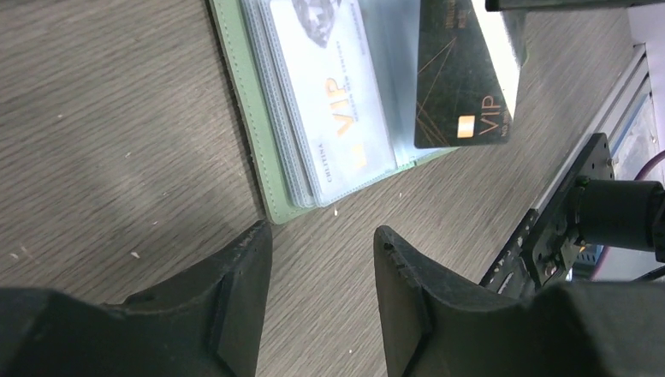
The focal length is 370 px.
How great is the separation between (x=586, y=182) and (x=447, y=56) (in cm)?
26.2

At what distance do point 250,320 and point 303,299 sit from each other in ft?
0.26

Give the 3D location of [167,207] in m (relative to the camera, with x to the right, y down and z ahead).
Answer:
(-0.064, 0.007, 0.142)

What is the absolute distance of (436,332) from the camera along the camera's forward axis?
6.4 cm

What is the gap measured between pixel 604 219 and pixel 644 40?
334 millimetres

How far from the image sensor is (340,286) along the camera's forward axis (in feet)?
0.64

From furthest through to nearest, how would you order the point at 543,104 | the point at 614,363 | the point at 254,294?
the point at 543,104
the point at 254,294
the point at 614,363

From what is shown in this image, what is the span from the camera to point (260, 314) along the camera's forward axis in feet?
0.41

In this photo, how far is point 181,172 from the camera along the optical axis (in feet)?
0.47

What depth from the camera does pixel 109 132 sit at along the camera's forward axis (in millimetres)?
129

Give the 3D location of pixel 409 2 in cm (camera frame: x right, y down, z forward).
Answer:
(4.4, -10.6, 21.0)

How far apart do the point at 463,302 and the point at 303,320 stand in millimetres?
129

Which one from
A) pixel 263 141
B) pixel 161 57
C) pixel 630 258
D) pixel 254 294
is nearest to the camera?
pixel 254 294

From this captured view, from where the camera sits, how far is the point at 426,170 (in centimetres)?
23.5

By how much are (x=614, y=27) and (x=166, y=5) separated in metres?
0.51

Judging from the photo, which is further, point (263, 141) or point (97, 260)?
point (263, 141)

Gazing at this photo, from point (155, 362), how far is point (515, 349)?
5.1 centimetres

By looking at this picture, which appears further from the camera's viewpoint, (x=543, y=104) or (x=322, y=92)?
(x=543, y=104)

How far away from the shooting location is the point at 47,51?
117 millimetres

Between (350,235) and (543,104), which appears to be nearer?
(350,235)

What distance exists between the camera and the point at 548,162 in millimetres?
341

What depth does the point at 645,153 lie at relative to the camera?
0.52 m

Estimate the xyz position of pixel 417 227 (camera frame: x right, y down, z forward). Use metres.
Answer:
(0.053, 0.024, 0.232)
